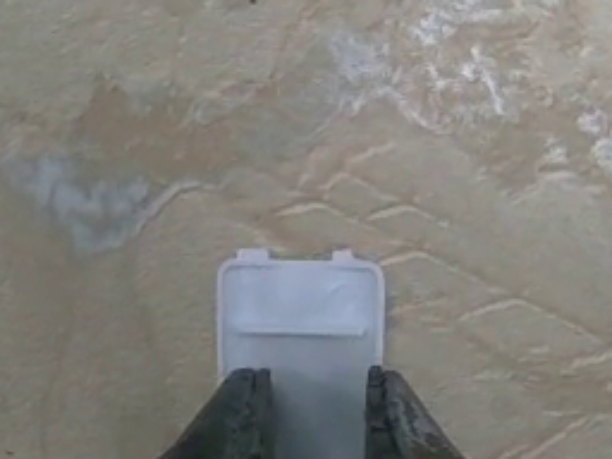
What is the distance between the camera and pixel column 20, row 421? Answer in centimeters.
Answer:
15.4
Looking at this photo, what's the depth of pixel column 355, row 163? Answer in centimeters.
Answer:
14.9
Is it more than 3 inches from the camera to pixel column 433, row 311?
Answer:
yes
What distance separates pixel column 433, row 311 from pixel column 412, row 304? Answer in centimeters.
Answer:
0.3
